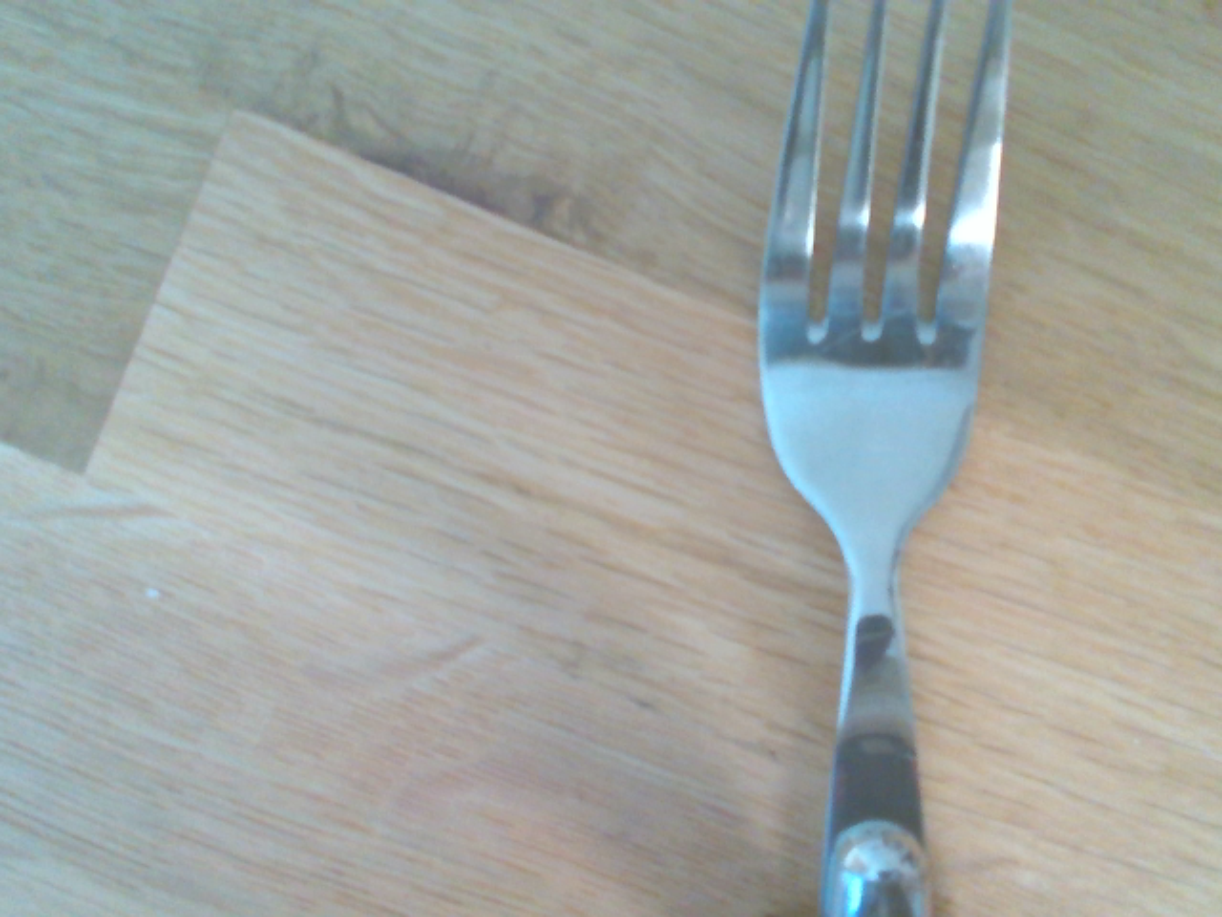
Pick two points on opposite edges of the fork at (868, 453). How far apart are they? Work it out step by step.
Actual size ≈ 2.2 cm
Edges: (772, 444), (960, 462)
Size in the image = √((960 − 772)² + (462 − 444)²) = 189 px
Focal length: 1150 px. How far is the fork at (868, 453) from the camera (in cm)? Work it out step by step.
Distance from the camera = focal length × actual size / size in the image = 1150 × 2.2 / 189 = 13.4 cm
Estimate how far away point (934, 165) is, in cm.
14.2
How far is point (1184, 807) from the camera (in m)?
0.14
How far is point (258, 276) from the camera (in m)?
0.14
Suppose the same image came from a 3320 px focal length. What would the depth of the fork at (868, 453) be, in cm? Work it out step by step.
Distance from the camera = focal length × actual size / size in the image = 3320 × 2.2 / 189 = 38.6 cm
